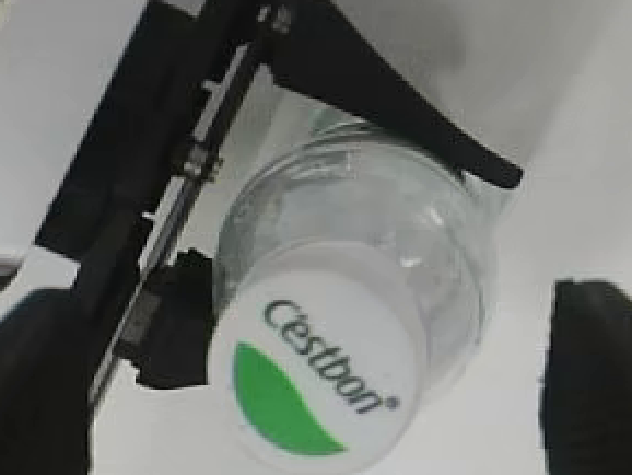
> Which is nearer to the camera, would you say: the spot at (414, 314) or the spot at (114, 138)?
the spot at (414, 314)
> what depth is the spot at (368, 97) at
about 255 millimeters
> Camera distance of the spot at (278, 239)?
about 203 millimeters
> From where this photo was taken, how far away is the spot at (237, 16)?
about 251 millimeters
> I'd like to know which is nearer the camera: the spot at (25, 16) or the spot at (116, 134).
the spot at (25, 16)
> distance the spot at (114, 138) and the spot at (237, 16)
about 43 millimeters
